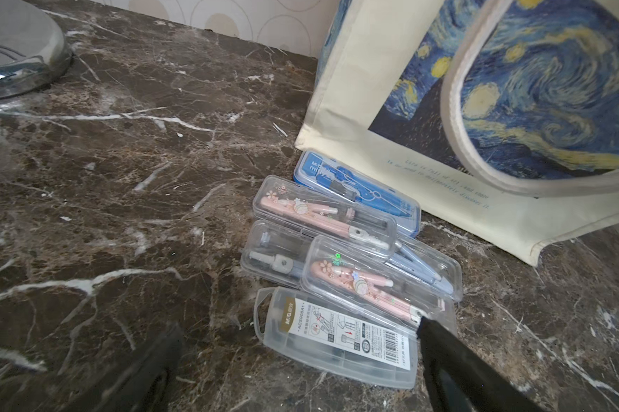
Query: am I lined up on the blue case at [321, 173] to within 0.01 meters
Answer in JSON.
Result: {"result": false}
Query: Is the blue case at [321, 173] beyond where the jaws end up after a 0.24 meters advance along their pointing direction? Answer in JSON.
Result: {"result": false}
